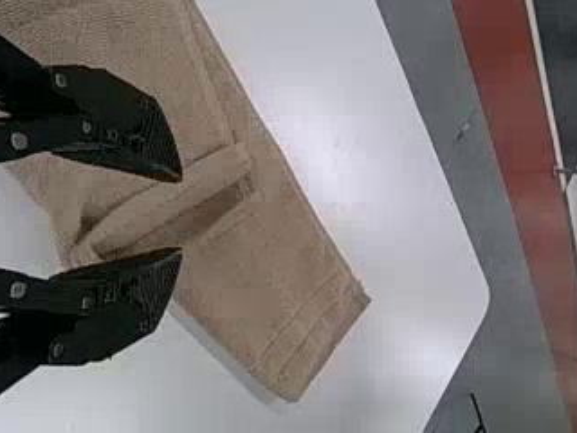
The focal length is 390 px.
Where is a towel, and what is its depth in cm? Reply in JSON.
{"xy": [269, 289], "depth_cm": 39.9}
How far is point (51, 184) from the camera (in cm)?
24.9
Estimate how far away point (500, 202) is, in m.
2.48
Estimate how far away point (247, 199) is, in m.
0.35
